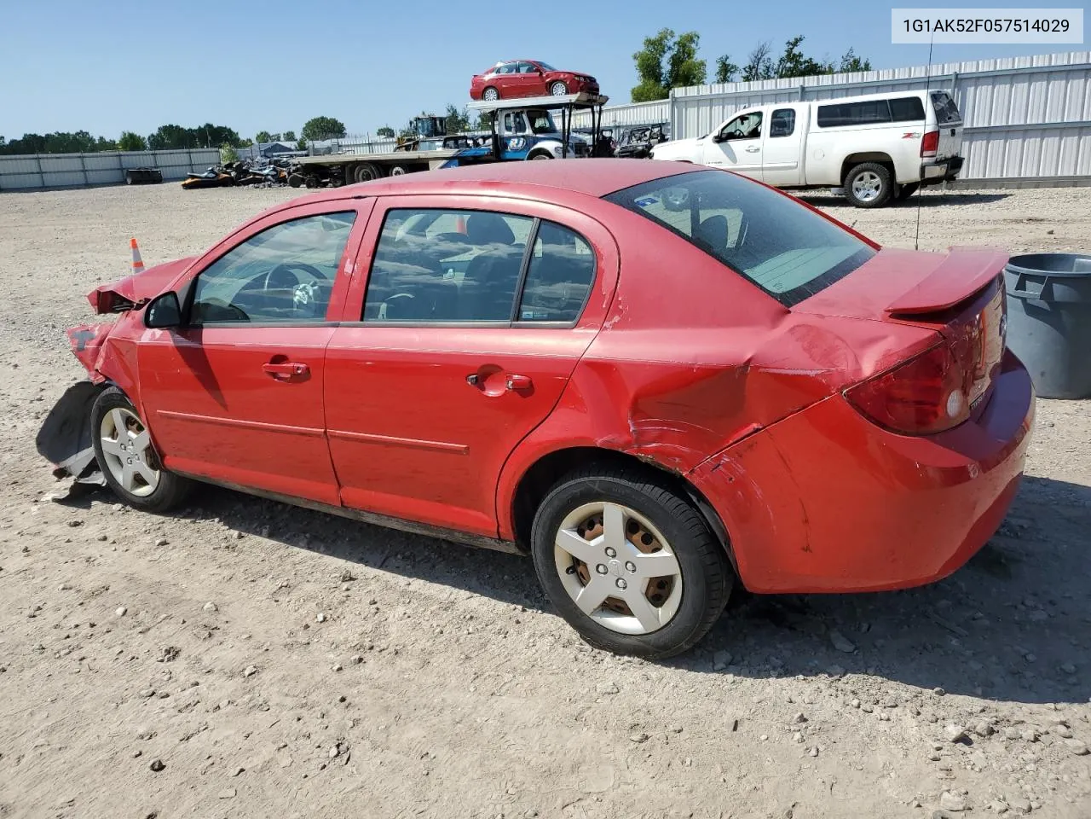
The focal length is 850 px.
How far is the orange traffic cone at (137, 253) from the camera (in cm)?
815.6
